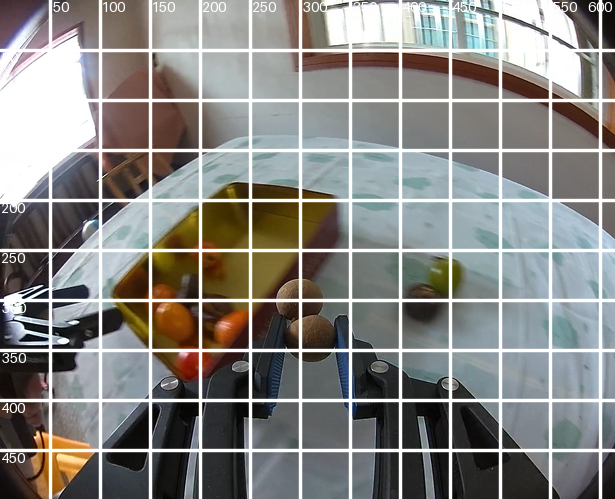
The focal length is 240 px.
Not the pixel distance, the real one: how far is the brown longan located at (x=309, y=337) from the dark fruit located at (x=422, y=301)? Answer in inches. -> approx 4.8in
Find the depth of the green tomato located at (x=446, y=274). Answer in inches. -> Depth: 7.4in.
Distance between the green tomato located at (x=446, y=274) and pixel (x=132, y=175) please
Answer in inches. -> About 52.9in.
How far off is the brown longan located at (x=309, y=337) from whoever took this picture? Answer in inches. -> Looks like 4.1in.
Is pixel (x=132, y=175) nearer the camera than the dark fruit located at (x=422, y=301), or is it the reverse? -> I'd say the dark fruit located at (x=422, y=301).
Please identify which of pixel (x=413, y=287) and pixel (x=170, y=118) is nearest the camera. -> The closer one is pixel (x=413, y=287).
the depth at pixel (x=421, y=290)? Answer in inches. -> Close to 7.3in.
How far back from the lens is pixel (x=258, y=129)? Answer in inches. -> The camera is 50.2in from pixel (x=258, y=129).
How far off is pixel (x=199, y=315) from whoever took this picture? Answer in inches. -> That's 7.6in.
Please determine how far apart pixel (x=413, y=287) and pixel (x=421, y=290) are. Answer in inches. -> Best guess: 0.3in.
